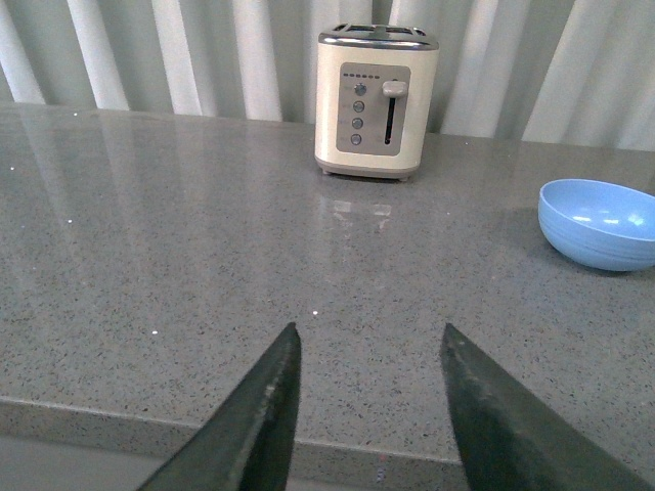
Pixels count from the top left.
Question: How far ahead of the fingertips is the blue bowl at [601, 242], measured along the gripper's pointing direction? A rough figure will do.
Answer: 24cm

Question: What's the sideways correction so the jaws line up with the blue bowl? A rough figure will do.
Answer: right 23cm

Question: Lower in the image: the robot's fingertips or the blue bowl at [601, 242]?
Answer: the robot's fingertips

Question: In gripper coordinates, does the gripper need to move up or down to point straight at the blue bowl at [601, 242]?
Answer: down

